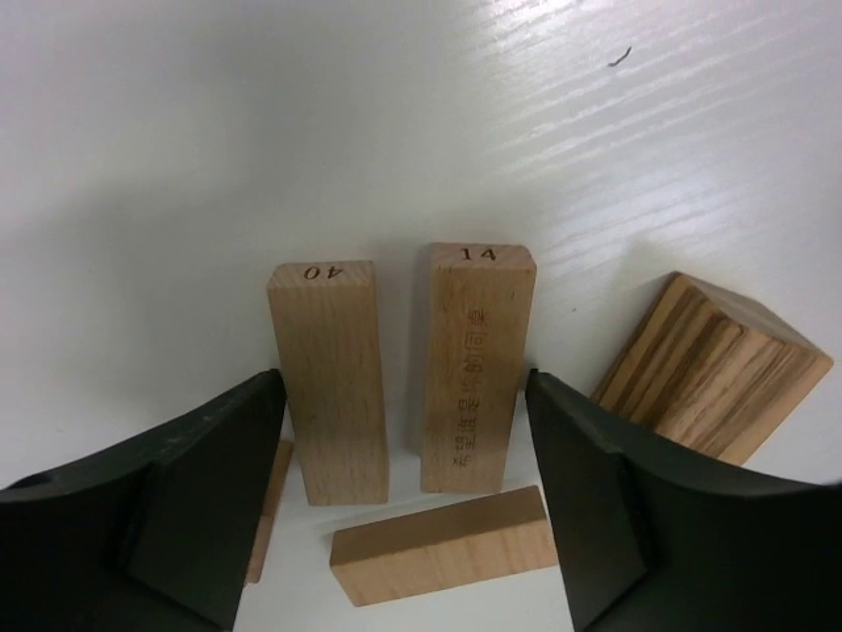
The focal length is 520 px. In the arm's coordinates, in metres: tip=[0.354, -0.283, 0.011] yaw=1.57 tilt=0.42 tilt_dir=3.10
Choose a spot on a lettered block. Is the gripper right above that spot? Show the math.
Lettered block: pixel (322, 303)
Where the gripper would land: (402, 377)
Gap right in the picture ≈ -0.019 m
Gap up in the picture ≈ 0.030 m
Picture right, in the arm's axes = (cos(yaw), sin(yaw)) = (cos(1.57), sin(1.57)) = (0.001, 1.000)
Picture up, in the arm's axes = (-sin(yaw), cos(yaw)) = (-1.000, 0.001)
Move = gap right · picture right + gap up · picture up = -0.019 · (0.001, 1.000) + 0.030 · (-1.000, 0.001) = (-0.030, -0.019) m
Target = tip + move = (0.354, -0.283) + (-0.030, -0.019) = (0.324, -0.302) m
Length of the move = √((-0.030)² + (-0.019)²) = 0.036 m
Lined up (within 0.02 m)? 0.036 ≥ 0.02, so no
